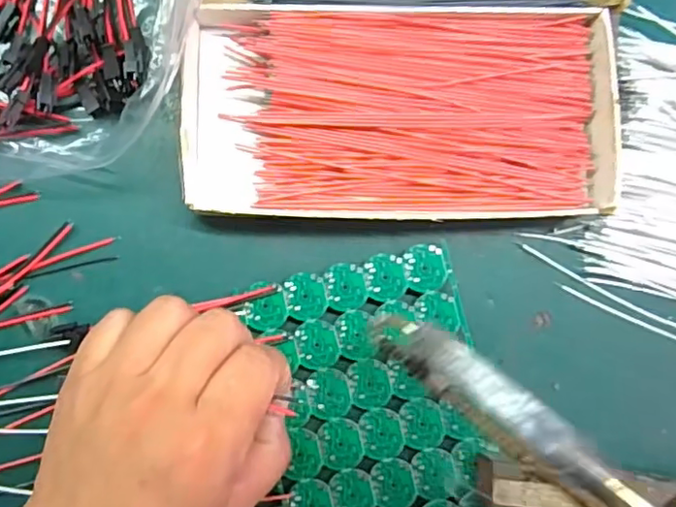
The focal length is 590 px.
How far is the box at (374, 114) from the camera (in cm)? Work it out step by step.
Edge pixels: (180, 114), (618, 114)
True size ~ 19.6 cm
Apparent size = 618 - 180 = 438 px
Depth = focal length * true size / apparent size = 590 * 19.6 / 438 = 26.4 cm
